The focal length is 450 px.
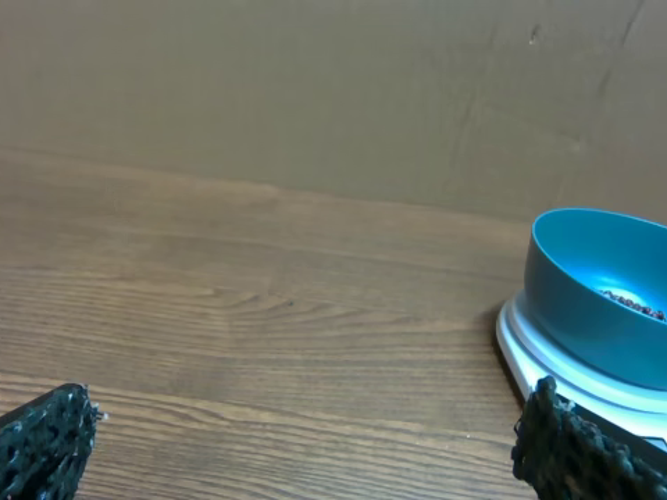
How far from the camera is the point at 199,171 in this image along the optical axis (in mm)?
611

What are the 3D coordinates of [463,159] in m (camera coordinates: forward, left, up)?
(0.594, -0.168, 0.118)

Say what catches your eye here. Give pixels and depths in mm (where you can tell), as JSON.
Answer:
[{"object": "bowl", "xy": [639, 300]}, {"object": "brown wall", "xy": [284, 84], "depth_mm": 552}]

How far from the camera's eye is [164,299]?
37.6 centimetres

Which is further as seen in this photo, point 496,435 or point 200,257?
point 200,257

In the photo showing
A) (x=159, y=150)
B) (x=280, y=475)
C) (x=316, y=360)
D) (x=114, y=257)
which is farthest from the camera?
(x=159, y=150)

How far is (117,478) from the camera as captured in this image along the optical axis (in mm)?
240

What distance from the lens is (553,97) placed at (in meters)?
0.55

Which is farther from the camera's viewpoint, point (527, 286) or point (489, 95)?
point (489, 95)

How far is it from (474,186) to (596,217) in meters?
0.23

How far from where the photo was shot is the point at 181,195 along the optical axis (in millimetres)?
547

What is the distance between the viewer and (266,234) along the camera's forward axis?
496mm

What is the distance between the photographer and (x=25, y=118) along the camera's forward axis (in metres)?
0.58

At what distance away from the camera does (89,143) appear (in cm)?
59.3

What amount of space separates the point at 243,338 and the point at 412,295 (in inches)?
6.67

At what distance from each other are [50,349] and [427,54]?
48.4cm

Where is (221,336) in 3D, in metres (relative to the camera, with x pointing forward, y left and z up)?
(0.347, 0.087, -0.067)

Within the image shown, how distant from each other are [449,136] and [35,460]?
1.874 ft
